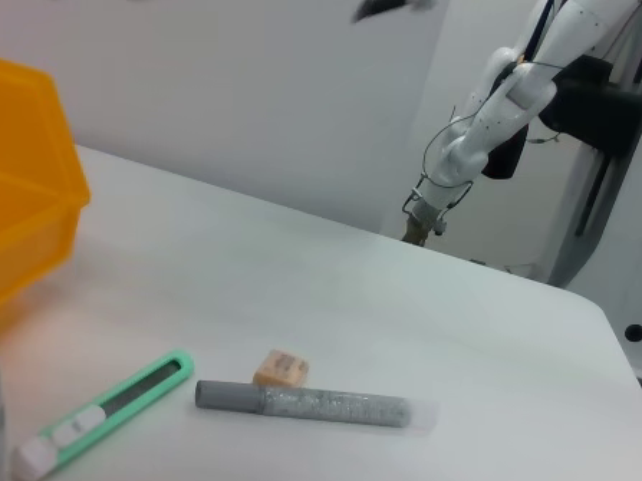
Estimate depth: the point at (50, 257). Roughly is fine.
46cm

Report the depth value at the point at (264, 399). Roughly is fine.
43cm

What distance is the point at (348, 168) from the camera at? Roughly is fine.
81cm

